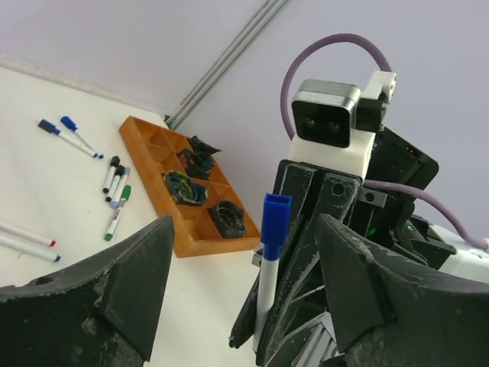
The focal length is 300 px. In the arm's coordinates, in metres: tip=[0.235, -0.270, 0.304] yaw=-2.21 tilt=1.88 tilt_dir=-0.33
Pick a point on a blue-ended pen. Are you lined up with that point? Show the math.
Blue-ended pen: at (276, 217)
Going straight down, the gripper lands at: (244, 221)
Gap right in the image ≈ 0.008 m
Gap up in the image ≈ -0.004 m
Image right, in the arm's axes = (cos(yaw), sin(yaw)) = (cos(-2.21), sin(-2.21)) = (-0.597, -0.803)
Image up, in the arm's axes = (-sin(yaw), cos(yaw)) = (0.803, -0.597)
Move = gap right × image right + gap up × image up = 0.008 × (-0.597, -0.803) + (-0.004) × (0.803, -0.597) = (-0.008, -0.004) m
New position = tip + move = (0.235, -0.270) + (-0.008, -0.004) = (0.227, -0.274) m
Distance to move = √((-0.008)² + (-0.004)²) = 0.009 m
Lined up (within 0.02 m)? 0.009 < 0.02, so yes
